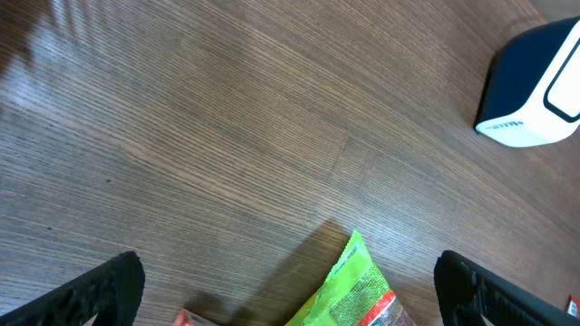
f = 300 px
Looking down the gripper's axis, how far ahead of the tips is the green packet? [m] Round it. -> approx. 0.11 metres
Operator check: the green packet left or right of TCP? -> right
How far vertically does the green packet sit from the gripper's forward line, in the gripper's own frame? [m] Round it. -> down by 0.15 metres
